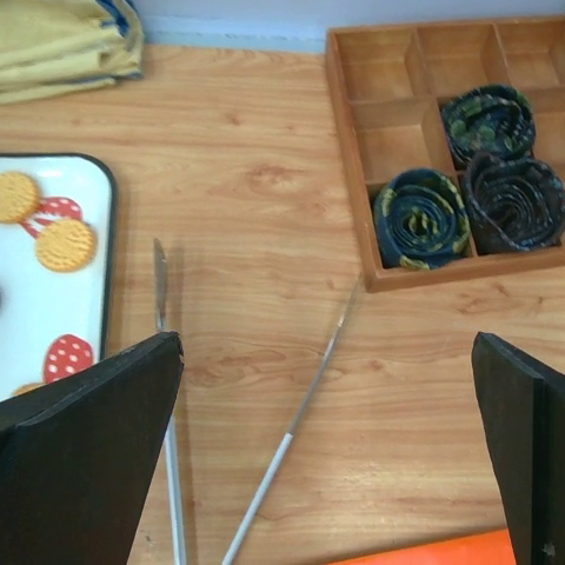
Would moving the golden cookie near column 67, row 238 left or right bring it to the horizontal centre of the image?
Right.

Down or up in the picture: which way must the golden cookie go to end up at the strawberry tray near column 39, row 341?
Down.

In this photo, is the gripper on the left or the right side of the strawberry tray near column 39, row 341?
Right.

